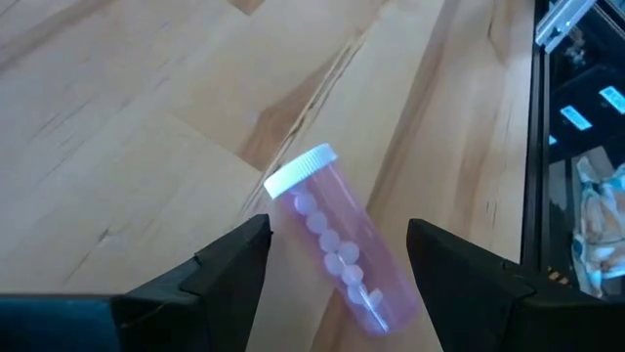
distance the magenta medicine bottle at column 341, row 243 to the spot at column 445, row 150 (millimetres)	93
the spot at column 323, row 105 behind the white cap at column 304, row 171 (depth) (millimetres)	44
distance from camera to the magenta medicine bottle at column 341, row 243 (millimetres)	111
